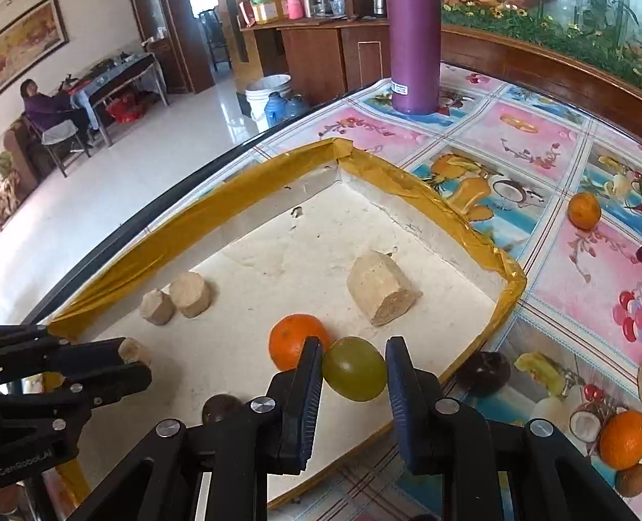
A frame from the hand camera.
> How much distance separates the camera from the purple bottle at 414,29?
Around 27.5cm.
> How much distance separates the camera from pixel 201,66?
Around 299.2cm.
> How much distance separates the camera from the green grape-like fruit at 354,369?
Around 10.9cm.
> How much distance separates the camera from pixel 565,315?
Around 16.1cm.
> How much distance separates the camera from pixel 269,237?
Around 24.4cm.
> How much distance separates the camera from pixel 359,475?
Around 13.3cm.
